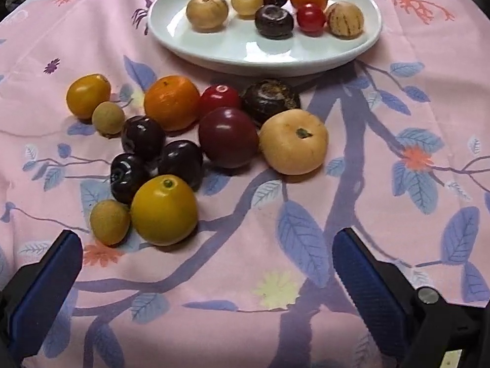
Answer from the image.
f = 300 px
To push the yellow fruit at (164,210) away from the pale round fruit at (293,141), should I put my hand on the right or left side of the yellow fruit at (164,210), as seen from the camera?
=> Right
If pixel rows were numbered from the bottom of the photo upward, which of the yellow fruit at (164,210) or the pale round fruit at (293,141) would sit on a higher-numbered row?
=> The pale round fruit
